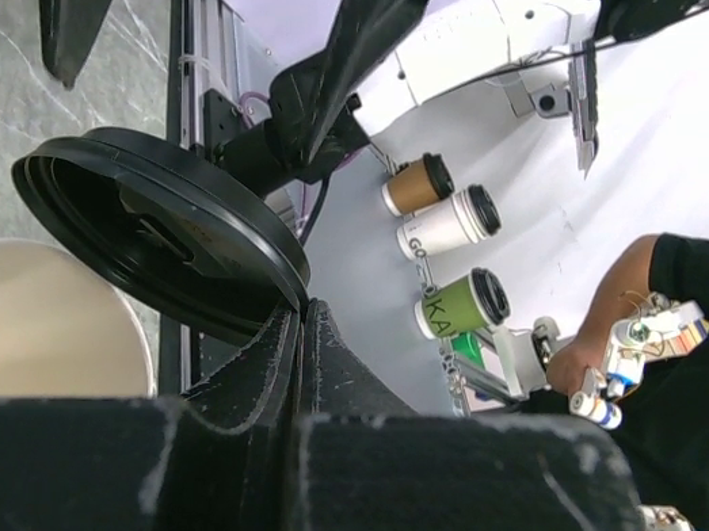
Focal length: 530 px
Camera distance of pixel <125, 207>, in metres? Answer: 0.161
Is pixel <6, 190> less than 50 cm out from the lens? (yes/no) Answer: yes
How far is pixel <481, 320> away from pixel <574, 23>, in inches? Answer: 17.9
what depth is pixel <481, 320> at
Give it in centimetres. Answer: 76.3
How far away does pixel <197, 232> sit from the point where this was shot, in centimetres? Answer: 15.7
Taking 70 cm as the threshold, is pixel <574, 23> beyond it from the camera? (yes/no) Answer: no
